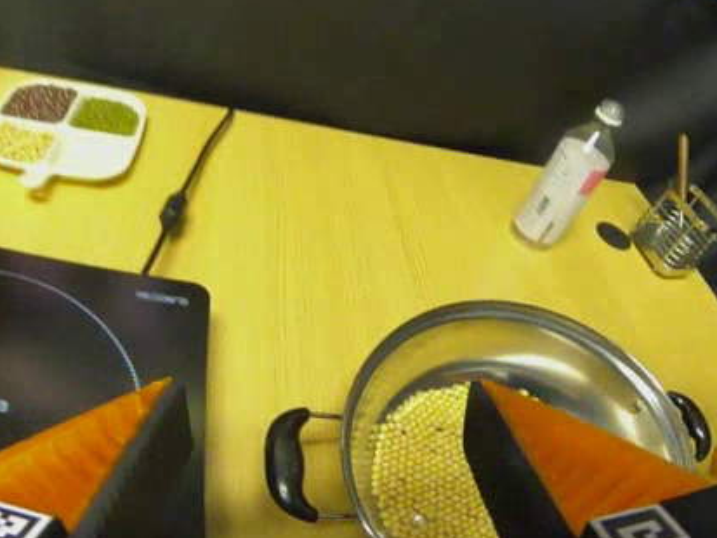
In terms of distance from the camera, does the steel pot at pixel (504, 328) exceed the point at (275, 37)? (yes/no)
No
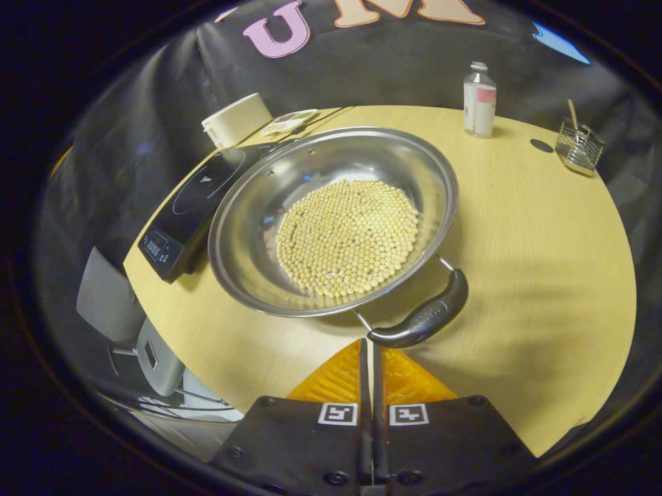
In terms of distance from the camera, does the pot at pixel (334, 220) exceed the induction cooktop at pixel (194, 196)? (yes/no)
No
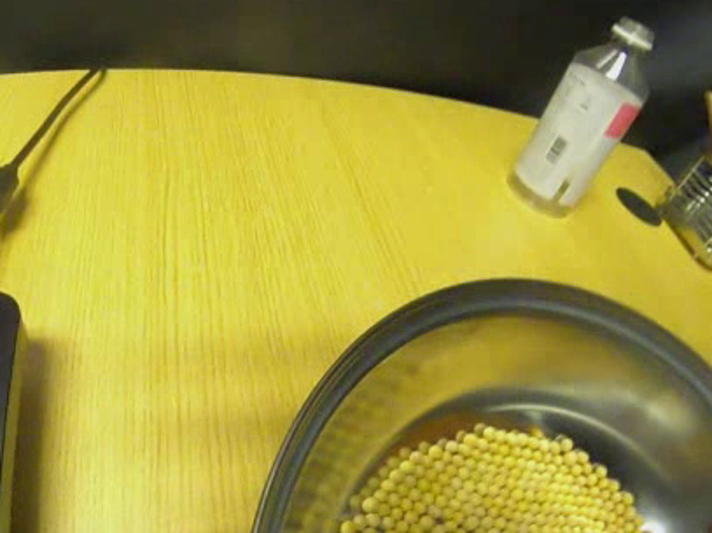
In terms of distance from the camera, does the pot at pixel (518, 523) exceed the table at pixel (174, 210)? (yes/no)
No
